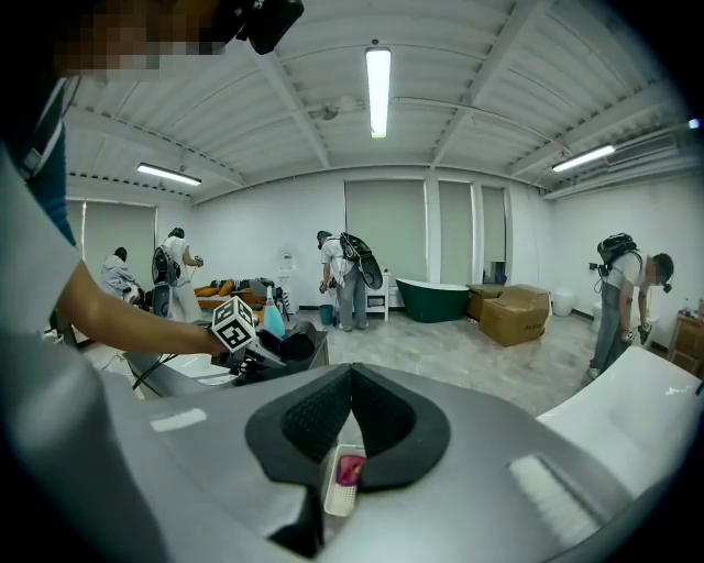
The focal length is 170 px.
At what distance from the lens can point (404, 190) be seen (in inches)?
118.75

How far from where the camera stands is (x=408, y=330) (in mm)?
2442

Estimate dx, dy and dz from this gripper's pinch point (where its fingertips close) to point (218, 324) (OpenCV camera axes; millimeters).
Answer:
(-249, 34, 162)

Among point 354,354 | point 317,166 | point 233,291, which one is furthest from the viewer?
point 233,291

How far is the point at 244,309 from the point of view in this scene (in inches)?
13.03

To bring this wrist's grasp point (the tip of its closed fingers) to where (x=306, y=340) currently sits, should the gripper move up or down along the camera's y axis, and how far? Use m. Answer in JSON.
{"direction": "down", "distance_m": 0.088}

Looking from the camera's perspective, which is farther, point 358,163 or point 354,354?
point 358,163

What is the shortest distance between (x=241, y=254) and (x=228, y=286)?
805mm

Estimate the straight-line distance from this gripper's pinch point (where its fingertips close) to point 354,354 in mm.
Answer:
1992

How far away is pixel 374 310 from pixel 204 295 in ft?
12.598

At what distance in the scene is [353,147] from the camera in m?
2.438

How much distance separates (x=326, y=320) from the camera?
9.076ft

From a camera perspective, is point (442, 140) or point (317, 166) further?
point (317, 166)

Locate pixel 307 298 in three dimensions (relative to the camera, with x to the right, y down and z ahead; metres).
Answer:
(-0.893, 0.382, 3.471)

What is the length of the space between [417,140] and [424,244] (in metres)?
1.935

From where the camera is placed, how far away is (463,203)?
2.886m

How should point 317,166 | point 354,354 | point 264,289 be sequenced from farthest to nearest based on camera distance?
point 317,166 > point 264,289 > point 354,354

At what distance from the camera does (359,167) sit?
9.662 ft

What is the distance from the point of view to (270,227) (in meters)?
3.309

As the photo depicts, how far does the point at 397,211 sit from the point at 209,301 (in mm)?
4481

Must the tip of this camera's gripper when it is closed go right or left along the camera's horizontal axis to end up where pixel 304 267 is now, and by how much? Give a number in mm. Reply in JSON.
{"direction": "left", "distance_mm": 933}

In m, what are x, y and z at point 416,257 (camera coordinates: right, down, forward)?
(1.370, -0.468, 3.218)

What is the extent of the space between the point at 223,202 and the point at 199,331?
181.01 inches

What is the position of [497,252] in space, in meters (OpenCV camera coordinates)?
(3.375, -0.647, 2.987)

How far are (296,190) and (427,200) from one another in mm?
2685

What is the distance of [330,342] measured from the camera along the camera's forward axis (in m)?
2.189

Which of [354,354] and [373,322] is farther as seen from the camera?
[373,322]
